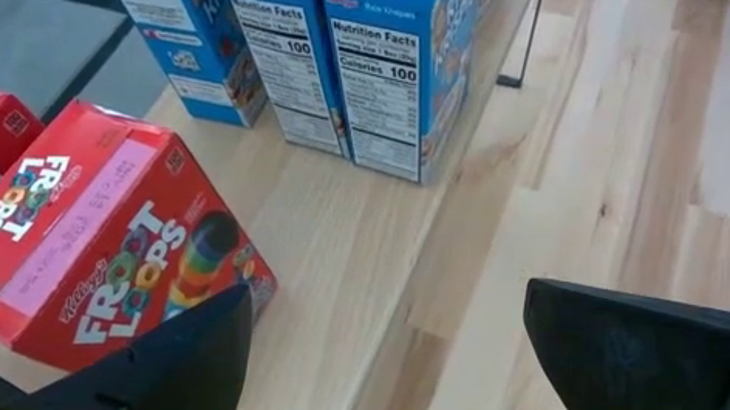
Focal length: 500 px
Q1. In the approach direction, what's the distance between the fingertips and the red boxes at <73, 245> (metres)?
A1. 0.026 metres.

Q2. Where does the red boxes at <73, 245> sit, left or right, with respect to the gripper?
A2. Left.

